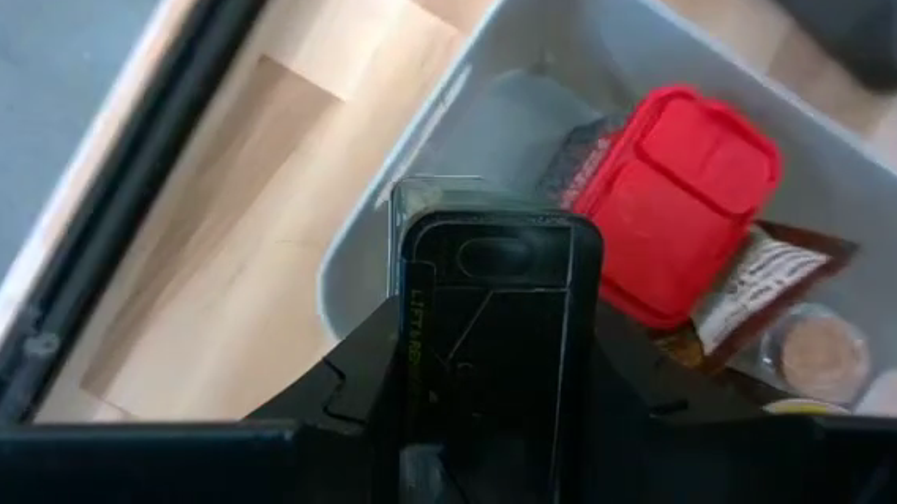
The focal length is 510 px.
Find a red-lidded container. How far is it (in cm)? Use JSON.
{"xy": [679, 188], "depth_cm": 14.6}
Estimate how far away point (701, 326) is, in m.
0.16
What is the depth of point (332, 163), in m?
0.23
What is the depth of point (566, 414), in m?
0.08
